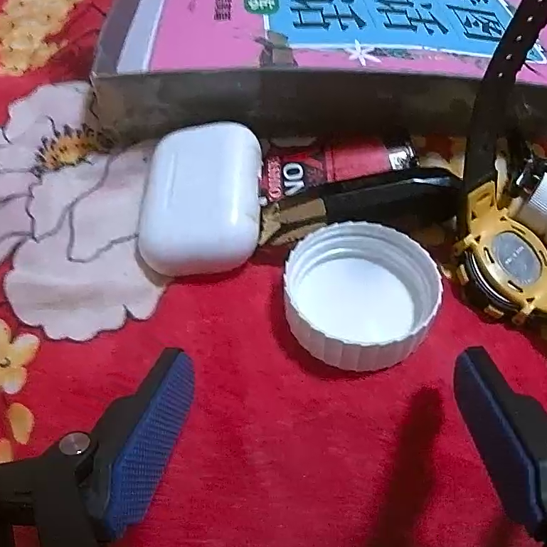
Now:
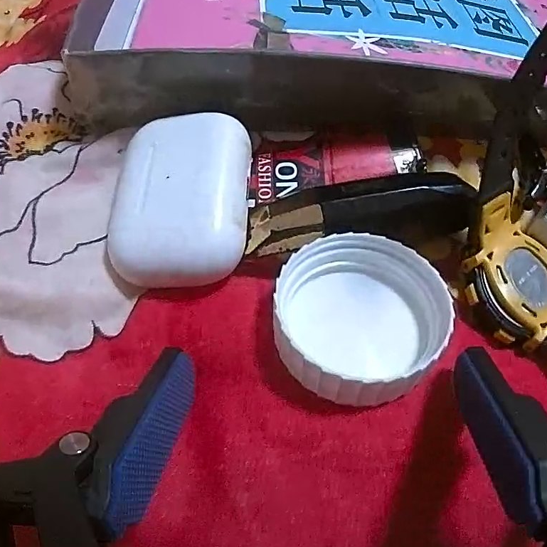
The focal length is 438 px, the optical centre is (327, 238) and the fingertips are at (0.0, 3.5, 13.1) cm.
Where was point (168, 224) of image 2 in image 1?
[191, 221]
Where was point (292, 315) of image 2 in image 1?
[301, 294]
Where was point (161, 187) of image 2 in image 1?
[183, 189]
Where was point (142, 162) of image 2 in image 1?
[166, 168]
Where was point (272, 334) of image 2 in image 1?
[284, 311]
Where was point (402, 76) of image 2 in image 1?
[395, 83]
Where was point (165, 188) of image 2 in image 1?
[187, 189]
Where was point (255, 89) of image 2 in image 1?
[263, 101]
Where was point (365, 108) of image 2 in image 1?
[363, 114]
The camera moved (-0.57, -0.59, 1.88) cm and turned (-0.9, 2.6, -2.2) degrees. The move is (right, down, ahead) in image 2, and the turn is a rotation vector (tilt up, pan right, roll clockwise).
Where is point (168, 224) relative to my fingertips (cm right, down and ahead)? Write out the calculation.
In image 1: (191, 221)
Lens distortion: small
Corrected for the turn = (191, 221) rotated by (0.9, -2.6, 2.2) degrees = (170, 208)
Shift in y = 208 − 224 = -16 px
Pixels from centre = 208 − 238 = -30 px
Depth = (focal length × move down − pixels from centre × move ahead) ÷ shift = (438 × (-0.59) − (-30) × 1.88) ÷ (-16) = (-258.42 − (-56.4)) ÷ (-16) = -202.02 ÷ (-16) = 12.6 cm
Right of the camera ≈ -4.8 cm
Down from the camera ≈ -0.4 cm
Offset = (right, down, depth) − fingertips = (-4.8, -0.4, 12.6) − (0.0, 3.5, 13.1) = (-4.8, -3.9, -0.5) cm
Between the fingers? no
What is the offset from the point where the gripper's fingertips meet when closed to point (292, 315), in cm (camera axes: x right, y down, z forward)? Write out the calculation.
In image 1: (301, 294)
Lens distortion: small
Corrected for the turn = (301, 294) rotated by (0.9, -2.6, 2.2) degrees = (279, 286)
Shift in y = 286 − 315 = -29 px
Pixels from centre = 286 − 238 = 48 px
Depth = (focal length × move down − pixels from centre × move ahead) ÷ shift = (438 × (-0.59) − 48 × 1.88) ÷ (-29) = (-258.42 − 90.24) ÷ (-29) = -348.66 ÷ (-29) = 12.0 cm
Right of the camera = (x − centre x) × depth ÷ focal length = (292 − 327) × 12.0 ÷ 438 = -1.0 cm
Down from the camera = (y − centre y) × depth ÷ focal length = (315 − 238) × 12.0 ÷ 438 = 2.1 cm
Offset = (right, down, depth) − fingertips = (-1.0, 2.1, 12.0) − (0.0, 3.5, 13.1) = (-1.0, -1.4, -1.1) cm
Between the fingers? maybe
